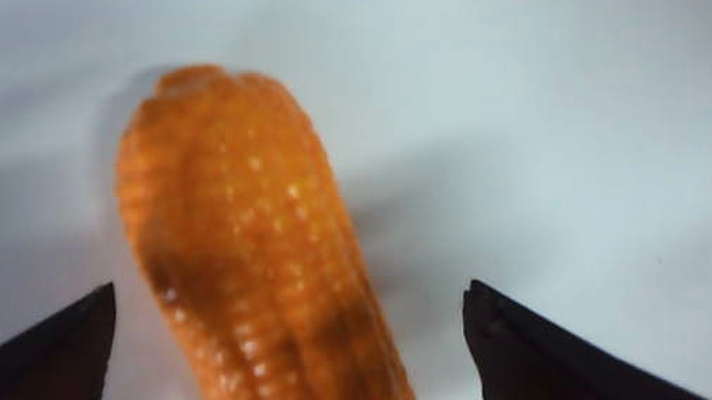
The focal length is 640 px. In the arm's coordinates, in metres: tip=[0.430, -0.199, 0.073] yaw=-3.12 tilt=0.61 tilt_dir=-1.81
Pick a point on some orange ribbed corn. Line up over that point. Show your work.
Orange ribbed corn: at (269, 317)
Going straight down, the gripper lands at: (291, 304)
Offset right in the image: about -0.005 m
Offset up in the image: about -0.003 m
Image right, in the arm's axes = (cos(yaw), sin(yaw)) = (cos(-3.12), sin(-3.12)) = (-1.000, -0.022)
Image up, in the arm's axes = (-sin(yaw), cos(yaw)) = (0.022, -1.000)
Move = offset right * image right + offset up * image up = -0.005 * (-1.000, -0.022) + (-0.003) * (0.022, -1.000) = (0.005, 0.003) m
Target = tip + move = (0.430, -0.199) + (0.005, 0.003) = (0.435, -0.196) m
Length of the move = sqrt(0.005^2 + 0.003^2) = 0.006 m
Lined up before moving (within 0.02 m)? 0.006 < 0.02, so yes
